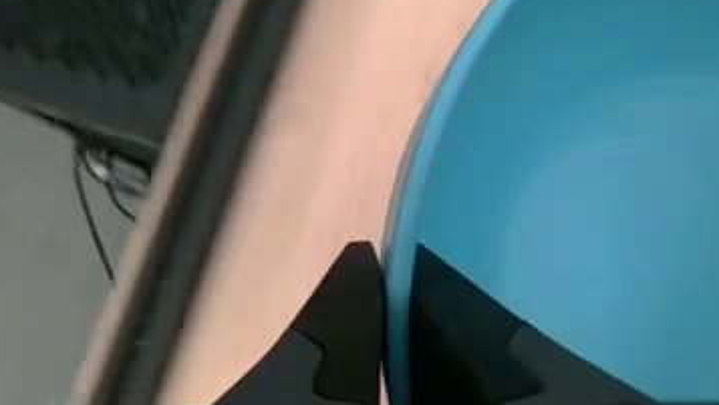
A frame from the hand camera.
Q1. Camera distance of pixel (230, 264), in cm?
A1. It's 25.1 cm away.

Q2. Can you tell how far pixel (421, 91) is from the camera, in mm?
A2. Close to 258 mm.

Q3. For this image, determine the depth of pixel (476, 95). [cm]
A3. Depth: 11.8 cm.

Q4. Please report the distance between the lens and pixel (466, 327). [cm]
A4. Pixel (466, 327) sits about 7.6 cm away.

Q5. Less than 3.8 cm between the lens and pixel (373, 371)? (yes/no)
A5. No

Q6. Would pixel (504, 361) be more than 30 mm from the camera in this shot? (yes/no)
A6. Yes

